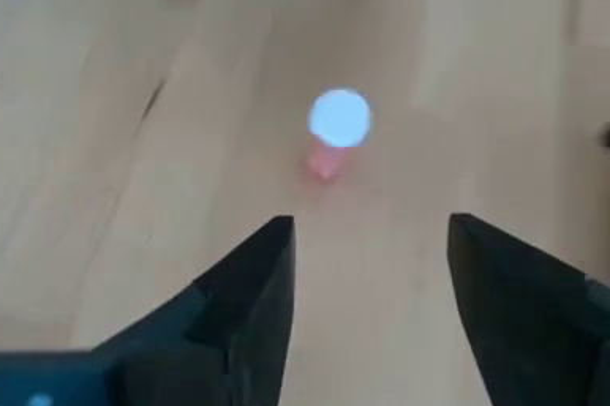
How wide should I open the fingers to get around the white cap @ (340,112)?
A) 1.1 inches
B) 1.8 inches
A
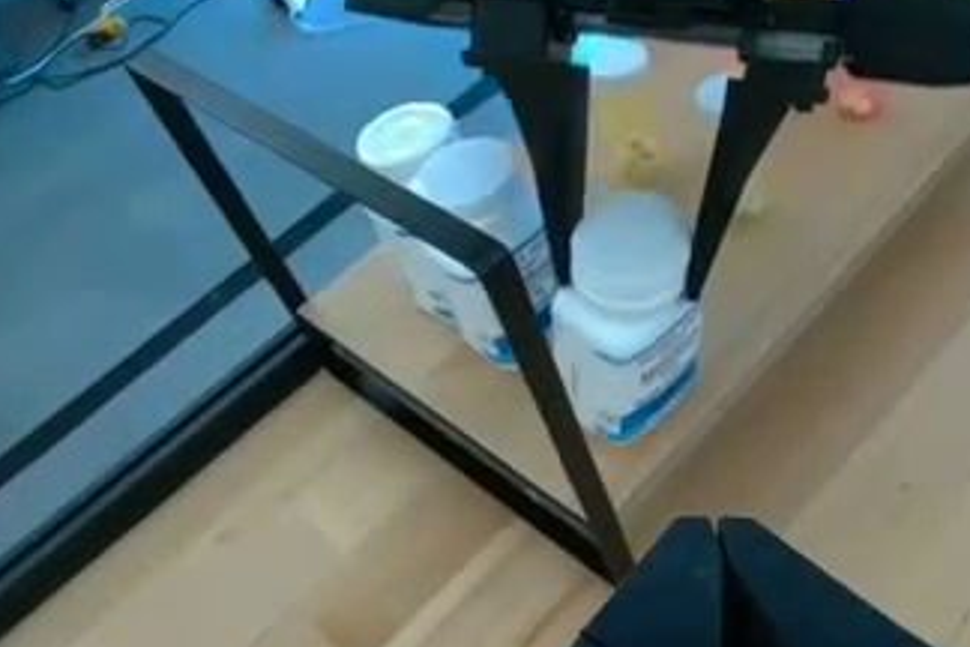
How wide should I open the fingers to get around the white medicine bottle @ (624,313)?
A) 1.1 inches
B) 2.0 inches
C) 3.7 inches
B
